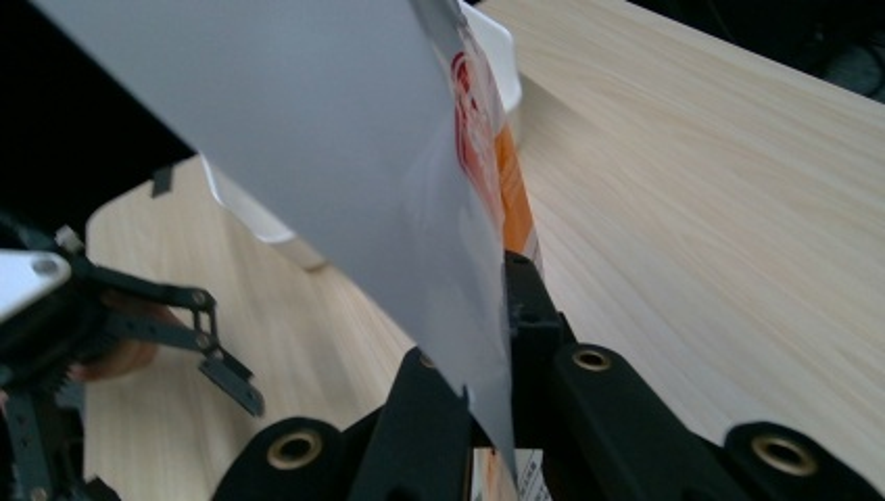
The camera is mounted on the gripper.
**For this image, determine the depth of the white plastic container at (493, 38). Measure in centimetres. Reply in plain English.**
The range from the camera to the white plastic container at (493, 38) is 34.3 cm.

